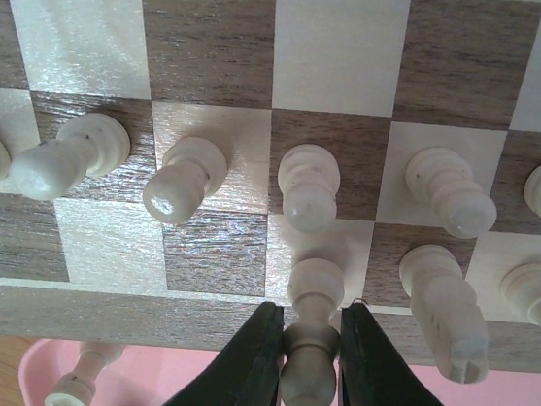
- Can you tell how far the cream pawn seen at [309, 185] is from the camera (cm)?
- 8.0 centimetres
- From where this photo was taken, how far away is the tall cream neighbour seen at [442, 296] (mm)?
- 91 millimetres
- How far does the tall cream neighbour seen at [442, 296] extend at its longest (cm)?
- 3.8 centimetres
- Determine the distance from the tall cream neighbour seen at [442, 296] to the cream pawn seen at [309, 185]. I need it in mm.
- 43 millimetres
